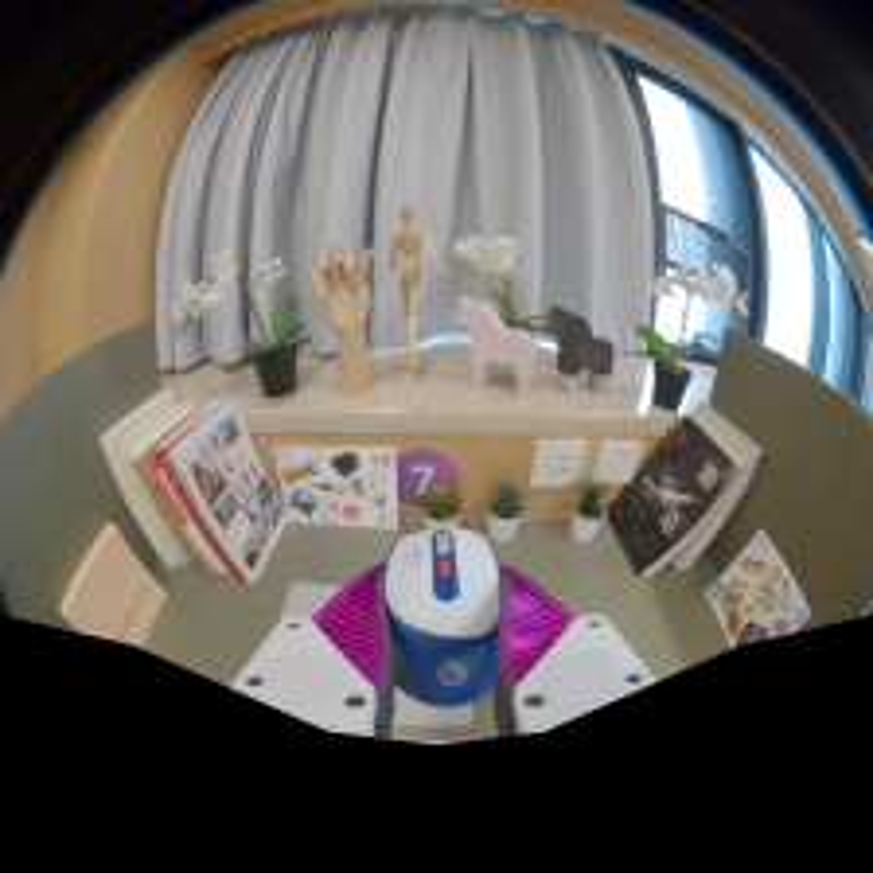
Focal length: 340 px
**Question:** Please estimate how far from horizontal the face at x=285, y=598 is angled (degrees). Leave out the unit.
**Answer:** 0

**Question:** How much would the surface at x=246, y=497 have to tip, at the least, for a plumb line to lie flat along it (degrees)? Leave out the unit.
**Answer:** 14

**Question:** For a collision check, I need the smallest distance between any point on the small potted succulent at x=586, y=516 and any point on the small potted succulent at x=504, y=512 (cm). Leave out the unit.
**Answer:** 9

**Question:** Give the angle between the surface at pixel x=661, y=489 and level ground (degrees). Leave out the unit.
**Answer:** 64

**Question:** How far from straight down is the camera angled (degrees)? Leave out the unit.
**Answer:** 62

